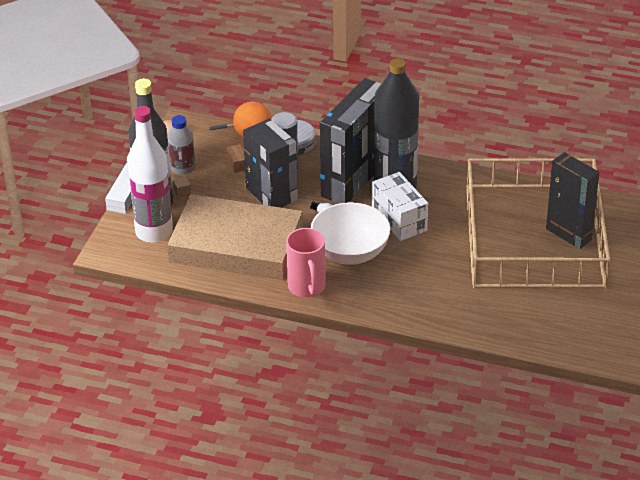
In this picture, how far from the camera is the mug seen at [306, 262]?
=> About 3.42 metres
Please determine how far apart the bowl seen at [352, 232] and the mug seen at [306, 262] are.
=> About 0.22 metres
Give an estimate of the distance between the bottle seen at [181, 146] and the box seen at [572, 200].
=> About 0.81 metres
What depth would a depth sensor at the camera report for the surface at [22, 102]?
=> About 4.67 metres
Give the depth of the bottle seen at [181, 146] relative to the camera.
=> About 3.72 metres
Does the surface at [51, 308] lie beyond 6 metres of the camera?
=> No
